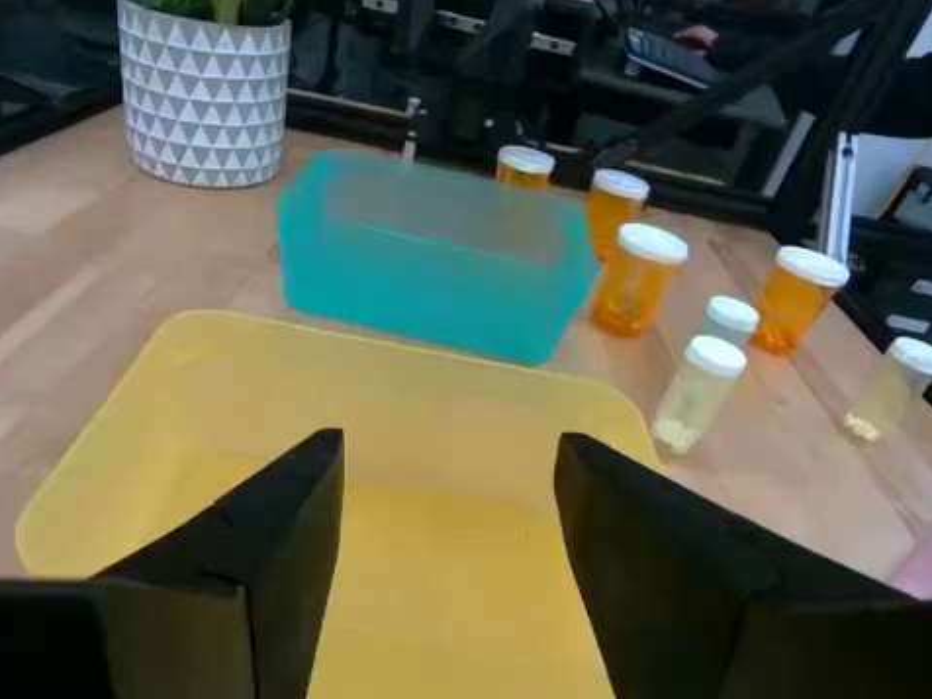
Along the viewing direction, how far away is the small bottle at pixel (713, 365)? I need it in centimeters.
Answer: Maybe 31.2cm.
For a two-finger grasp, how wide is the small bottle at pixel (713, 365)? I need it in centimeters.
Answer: Approximately 2.6cm.
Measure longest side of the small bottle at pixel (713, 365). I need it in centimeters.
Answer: Roughly 6.6cm at its longest.
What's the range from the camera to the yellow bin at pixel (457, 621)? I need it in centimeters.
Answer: That's 23.5cm.
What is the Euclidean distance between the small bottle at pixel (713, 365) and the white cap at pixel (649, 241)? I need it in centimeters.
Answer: Looks like 12.6cm.
